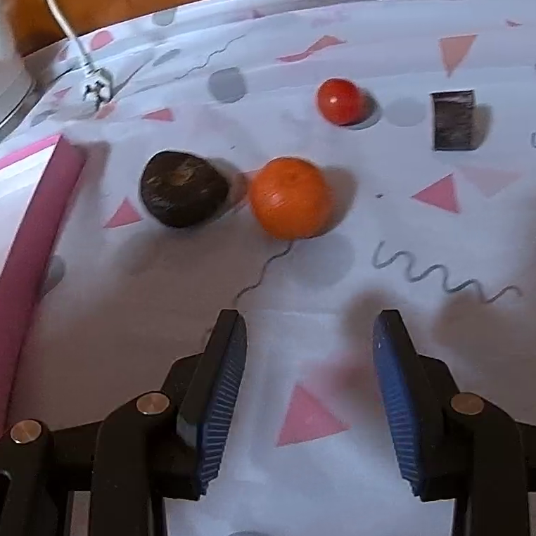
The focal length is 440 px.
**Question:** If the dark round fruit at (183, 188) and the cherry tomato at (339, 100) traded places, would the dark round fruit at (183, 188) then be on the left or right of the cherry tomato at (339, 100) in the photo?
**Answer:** right

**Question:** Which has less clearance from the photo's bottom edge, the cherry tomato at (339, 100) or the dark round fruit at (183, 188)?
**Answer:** the dark round fruit

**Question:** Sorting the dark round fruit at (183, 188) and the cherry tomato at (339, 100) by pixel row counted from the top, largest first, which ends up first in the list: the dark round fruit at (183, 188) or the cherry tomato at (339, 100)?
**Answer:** the dark round fruit

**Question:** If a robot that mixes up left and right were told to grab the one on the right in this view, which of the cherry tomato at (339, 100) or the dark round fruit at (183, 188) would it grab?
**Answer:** the dark round fruit

